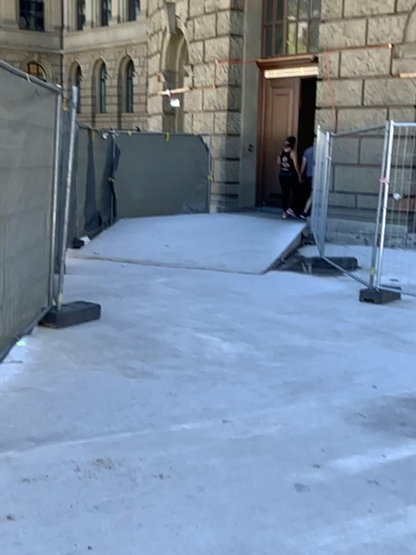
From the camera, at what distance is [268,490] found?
12.8 feet

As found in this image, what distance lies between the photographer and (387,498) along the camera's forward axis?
12.7 feet

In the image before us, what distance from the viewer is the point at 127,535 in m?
3.36

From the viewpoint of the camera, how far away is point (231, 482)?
4.00 metres
